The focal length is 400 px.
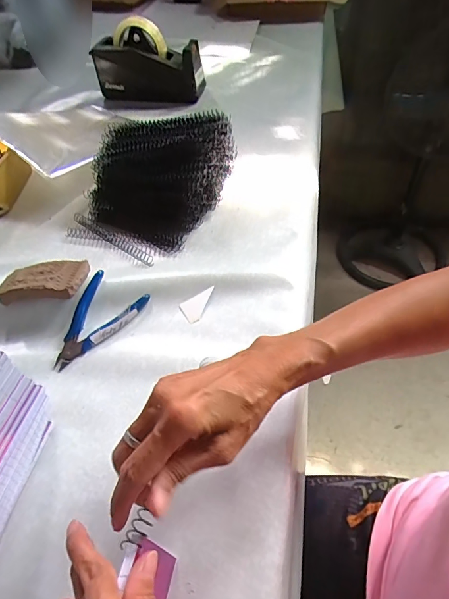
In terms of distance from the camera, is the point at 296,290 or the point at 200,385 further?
the point at 296,290

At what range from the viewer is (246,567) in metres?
0.283

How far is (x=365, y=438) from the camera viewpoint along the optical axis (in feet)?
3.917

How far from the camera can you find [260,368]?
269 millimetres

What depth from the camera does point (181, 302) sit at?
1.473ft

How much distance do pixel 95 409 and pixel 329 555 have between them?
27.6cm

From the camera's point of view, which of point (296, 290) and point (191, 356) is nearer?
point (191, 356)

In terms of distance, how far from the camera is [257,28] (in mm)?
1092

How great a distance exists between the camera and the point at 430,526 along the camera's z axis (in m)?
0.358

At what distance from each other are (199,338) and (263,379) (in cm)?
16.5

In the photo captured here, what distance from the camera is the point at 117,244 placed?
525mm

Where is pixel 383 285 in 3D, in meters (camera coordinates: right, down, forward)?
(0.631, -0.056, 1.570)

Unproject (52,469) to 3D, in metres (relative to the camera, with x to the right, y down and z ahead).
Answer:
(-0.147, 0.146, 0.338)

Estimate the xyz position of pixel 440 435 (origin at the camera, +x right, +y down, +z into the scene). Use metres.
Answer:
(0.649, 0.409, 1.191)

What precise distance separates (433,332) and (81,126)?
696 millimetres

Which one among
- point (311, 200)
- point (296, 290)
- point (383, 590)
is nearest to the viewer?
point (383, 590)

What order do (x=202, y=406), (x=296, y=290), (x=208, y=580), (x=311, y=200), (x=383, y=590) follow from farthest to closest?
(x=311, y=200) > (x=296, y=290) > (x=383, y=590) > (x=208, y=580) > (x=202, y=406)

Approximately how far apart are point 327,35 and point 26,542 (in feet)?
5.111

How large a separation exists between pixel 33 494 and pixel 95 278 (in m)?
0.232

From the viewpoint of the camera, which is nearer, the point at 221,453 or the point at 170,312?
the point at 221,453

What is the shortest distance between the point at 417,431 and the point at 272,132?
1.001 meters

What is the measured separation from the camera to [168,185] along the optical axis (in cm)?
50.3

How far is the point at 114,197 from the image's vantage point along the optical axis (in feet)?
1.815
